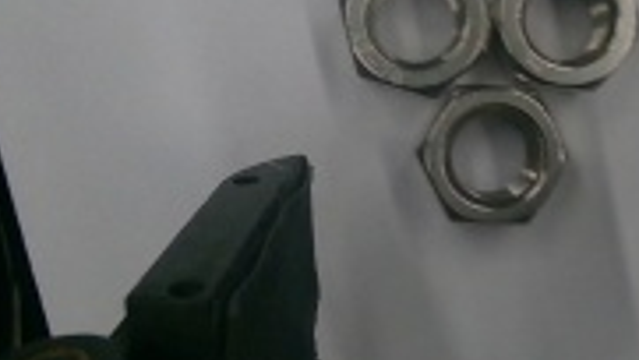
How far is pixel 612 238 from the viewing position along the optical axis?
4.80 inches

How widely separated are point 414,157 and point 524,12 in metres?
0.029

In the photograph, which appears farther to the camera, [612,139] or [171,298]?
[612,139]

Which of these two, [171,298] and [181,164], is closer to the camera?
[171,298]

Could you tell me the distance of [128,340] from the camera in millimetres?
71

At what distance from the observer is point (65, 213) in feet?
0.430

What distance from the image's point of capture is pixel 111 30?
0.127 metres

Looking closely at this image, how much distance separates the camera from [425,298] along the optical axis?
0.126 metres

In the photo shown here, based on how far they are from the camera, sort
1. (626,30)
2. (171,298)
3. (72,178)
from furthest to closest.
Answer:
1. (72,178)
2. (626,30)
3. (171,298)

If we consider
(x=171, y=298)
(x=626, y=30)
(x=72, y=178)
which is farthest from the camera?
(x=72, y=178)

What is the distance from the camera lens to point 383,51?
0.116m

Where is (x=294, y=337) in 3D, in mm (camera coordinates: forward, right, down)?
(85, -2, 17)

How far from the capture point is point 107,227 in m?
0.131

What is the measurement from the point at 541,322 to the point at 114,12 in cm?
8.5

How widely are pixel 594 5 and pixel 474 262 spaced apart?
0.151ft

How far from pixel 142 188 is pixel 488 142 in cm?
5.6

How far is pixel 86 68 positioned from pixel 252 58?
0.026 m

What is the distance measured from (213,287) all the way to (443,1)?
0.069m

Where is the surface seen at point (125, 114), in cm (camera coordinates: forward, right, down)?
(12.8, -3.0, -1.0)

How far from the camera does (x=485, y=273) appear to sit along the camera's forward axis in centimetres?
12.5

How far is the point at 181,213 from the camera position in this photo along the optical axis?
0.129 m

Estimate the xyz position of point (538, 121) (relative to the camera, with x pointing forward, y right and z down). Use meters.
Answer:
(0.117, 0.034, -0.009)
